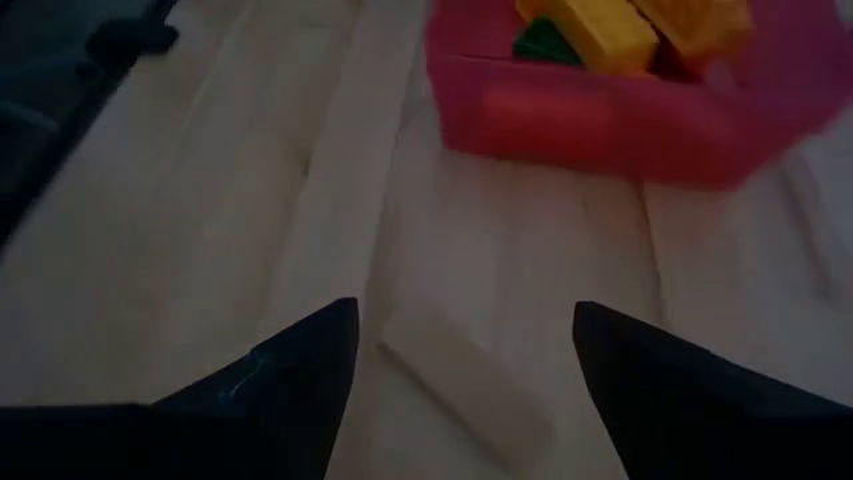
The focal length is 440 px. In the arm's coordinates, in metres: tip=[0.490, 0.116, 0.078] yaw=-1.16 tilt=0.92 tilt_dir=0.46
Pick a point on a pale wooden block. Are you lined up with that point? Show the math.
Pale wooden block: at (467, 380)
Going straight down, the gripper lands at: (468, 394)
Gap right in the picture ≈ -0.001 m
Gap up in the picture ≈ 0.006 m
Picture right, in the arm's axes = (cos(yaw), sin(yaw)) = (cos(-1.16), sin(-1.16)) = (0.399, -0.917)
Picture up, in the arm's axes = (-sin(yaw), cos(yaw)) = (0.917, 0.399)
Move = gap right × picture right + gap up × picture up = -0.001 × (0.399, -0.917) + 0.006 × (0.917, 0.399) = (0.005, 0.003) m
Goal = tip + move = (0.490, 0.116) + (0.005, 0.003) = (0.495, 0.119) m
Distance to move = √(0.005² + 0.003²) = 0.006 m
Lined up (within 0.02 m)? 0.006 < 0.02, so yes
